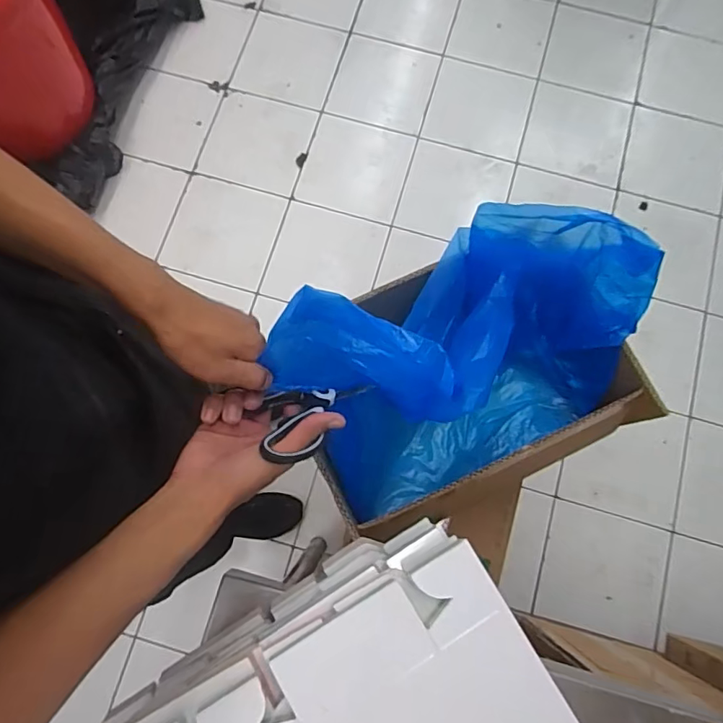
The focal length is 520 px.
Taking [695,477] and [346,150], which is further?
[346,150]

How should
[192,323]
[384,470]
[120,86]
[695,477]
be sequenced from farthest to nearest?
[120,86] → [695,477] → [384,470] → [192,323]

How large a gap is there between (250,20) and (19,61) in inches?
27.77

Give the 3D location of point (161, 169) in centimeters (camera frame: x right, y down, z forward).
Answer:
(-58.8, -56.3, 153.9)

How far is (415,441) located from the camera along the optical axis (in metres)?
0.705

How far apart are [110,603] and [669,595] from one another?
1.381 metres

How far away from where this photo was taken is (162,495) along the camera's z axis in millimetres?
405

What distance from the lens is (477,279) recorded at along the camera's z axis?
593 mm

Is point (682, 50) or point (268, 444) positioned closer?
point (268, 444)

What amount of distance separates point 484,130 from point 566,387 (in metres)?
1.155

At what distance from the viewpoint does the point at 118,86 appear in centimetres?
152.5

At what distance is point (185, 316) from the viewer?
1.342ft

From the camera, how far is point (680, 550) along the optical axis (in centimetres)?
133.0

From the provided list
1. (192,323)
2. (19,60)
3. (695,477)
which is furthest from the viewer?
(695,477)

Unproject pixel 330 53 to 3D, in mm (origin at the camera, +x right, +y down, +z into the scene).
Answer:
(-97, -954, 1621)

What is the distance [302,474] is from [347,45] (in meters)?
1.317

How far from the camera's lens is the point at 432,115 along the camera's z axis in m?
1.587

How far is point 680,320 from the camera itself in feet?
4.745

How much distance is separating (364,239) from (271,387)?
44.34 inches

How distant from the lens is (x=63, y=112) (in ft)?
4.426

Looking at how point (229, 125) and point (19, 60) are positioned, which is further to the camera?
point (229, 125)

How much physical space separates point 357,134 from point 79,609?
1.512 m

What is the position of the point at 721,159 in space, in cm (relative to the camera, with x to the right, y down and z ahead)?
(114.5, -64.4, 166.8)
